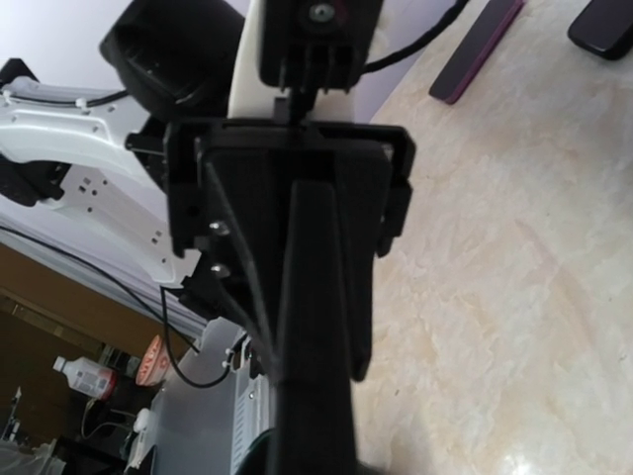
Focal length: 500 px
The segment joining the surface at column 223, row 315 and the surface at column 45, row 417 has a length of 3993 millimeters.
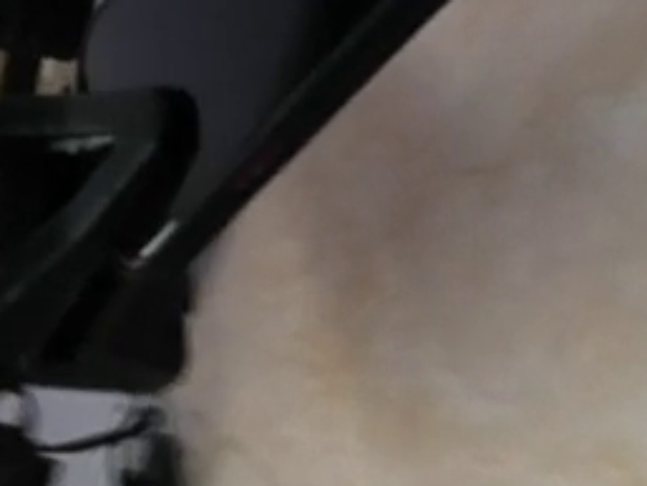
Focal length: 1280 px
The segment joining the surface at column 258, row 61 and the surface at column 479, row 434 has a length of 232 millimeters.
